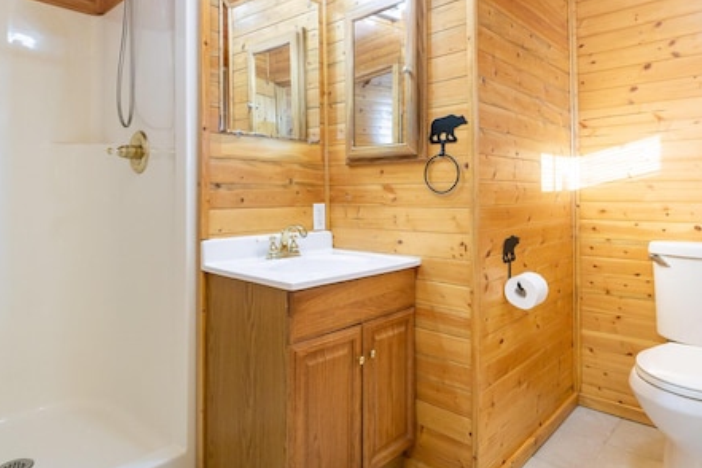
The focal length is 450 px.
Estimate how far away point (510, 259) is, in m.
1.751
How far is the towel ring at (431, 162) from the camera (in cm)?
164.3
